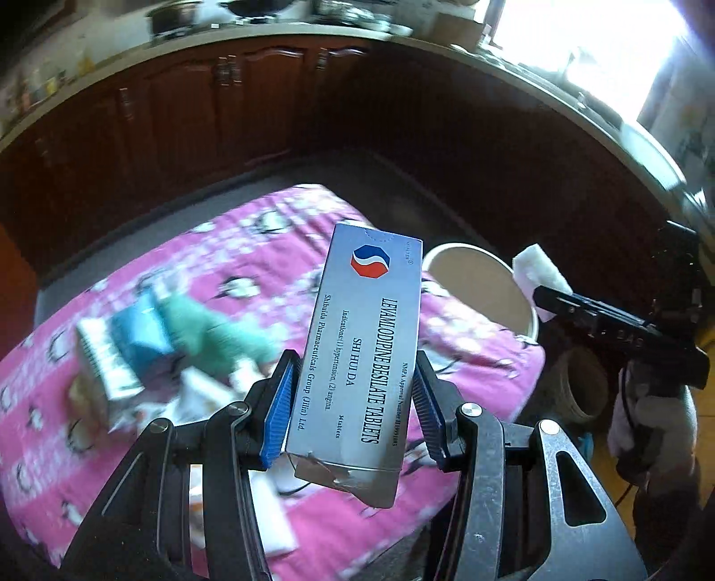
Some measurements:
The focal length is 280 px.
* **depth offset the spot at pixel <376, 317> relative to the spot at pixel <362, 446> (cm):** 2.3
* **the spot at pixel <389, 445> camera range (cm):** 9.2
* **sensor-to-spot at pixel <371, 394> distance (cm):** 10.0
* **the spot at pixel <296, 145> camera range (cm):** 125.5
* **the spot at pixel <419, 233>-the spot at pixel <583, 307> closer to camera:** spot at pixel <583, 307>
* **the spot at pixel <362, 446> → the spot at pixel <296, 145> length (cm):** 145.1
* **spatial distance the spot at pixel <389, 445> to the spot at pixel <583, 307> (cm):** 18.0
